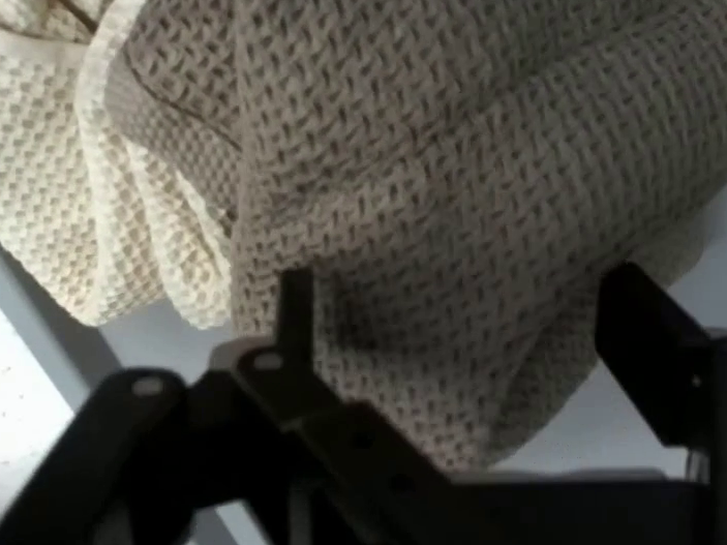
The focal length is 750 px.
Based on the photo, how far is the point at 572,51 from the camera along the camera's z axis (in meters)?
0.155

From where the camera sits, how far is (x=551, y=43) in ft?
0.497

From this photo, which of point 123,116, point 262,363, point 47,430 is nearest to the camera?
point 262,363

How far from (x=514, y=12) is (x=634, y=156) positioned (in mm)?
37

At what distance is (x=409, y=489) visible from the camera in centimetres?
8.6

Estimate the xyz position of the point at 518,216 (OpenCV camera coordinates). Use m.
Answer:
(0.031, -0.011, 0.151)

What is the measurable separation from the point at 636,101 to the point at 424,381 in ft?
0.236

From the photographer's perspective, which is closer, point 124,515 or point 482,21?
point 124,515

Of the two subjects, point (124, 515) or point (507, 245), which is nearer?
point (124, 515)

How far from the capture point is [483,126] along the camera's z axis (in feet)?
0.494

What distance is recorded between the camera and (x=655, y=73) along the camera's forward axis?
15.4 cm

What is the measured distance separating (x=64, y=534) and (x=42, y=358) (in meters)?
0.212

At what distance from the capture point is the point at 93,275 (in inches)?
9.91

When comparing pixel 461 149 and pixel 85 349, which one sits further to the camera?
pixel 85 349

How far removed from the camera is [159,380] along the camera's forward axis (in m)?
0.115

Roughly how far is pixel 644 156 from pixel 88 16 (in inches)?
5.70

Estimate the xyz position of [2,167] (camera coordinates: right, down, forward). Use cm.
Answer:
(-10.5, -3.1, 21.3)

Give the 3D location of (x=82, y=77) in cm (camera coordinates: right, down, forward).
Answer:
(-7.3, -5.1, 18.9)

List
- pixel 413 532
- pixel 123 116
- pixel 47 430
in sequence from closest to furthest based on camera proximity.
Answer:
pixel 413 532, pixel 123 116, pixel 47 430

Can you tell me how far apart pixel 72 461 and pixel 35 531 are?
13 millimetres

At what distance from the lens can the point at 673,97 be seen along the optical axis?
0.154m

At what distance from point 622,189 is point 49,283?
188mm

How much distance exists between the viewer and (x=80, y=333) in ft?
0.930
